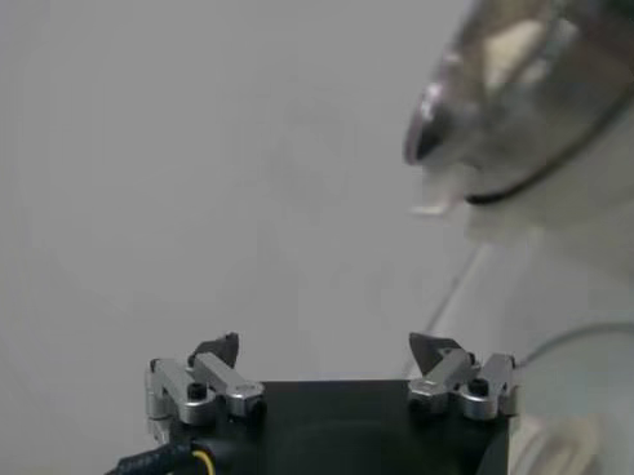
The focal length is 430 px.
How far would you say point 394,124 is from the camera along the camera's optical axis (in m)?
0.672

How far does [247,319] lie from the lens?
68.7cm

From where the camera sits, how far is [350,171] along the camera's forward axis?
0.675m

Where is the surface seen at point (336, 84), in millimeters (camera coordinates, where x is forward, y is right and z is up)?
(658, 29, 234)

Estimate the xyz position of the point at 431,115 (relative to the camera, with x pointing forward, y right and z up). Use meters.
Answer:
(0.479, 0.127, 0.135)

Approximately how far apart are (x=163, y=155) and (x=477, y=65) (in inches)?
17.81

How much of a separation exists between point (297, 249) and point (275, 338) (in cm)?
15.2

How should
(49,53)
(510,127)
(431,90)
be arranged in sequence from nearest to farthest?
(510,127)
(431,90)
(49,53)

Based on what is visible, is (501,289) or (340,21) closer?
(501,289)

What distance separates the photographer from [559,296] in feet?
1.508

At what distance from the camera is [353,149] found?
0.671 meters

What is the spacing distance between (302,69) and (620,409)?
563mm

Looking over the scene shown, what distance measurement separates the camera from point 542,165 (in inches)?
12.29

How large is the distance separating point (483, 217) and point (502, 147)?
9.4 centimetres

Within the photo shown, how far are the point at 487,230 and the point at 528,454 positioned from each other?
210 mm

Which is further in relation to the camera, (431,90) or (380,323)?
(380,323)

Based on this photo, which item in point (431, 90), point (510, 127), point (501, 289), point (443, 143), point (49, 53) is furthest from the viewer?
point (49, 53)

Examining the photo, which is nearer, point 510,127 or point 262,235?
point 510,127

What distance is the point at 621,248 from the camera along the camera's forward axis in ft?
1.108

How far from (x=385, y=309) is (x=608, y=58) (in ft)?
1.646

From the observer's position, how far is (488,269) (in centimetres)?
62.9

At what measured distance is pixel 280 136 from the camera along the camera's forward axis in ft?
2.164

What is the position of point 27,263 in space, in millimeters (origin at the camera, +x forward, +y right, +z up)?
(648, -457, -42)
